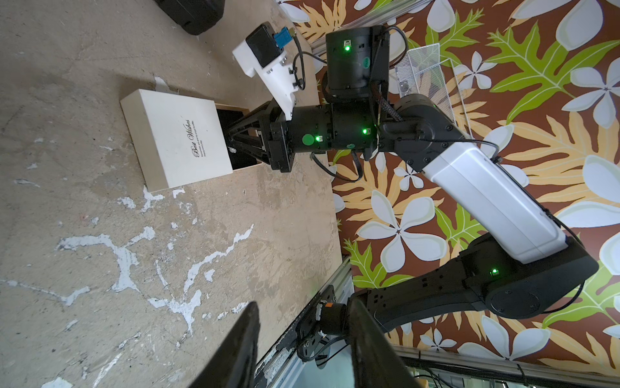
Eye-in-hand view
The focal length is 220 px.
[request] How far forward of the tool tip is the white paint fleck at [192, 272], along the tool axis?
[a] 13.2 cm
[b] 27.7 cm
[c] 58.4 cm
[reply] [a] 13.2 cm
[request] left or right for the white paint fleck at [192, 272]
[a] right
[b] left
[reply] [b] left
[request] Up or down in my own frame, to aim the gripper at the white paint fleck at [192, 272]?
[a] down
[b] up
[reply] [a] down
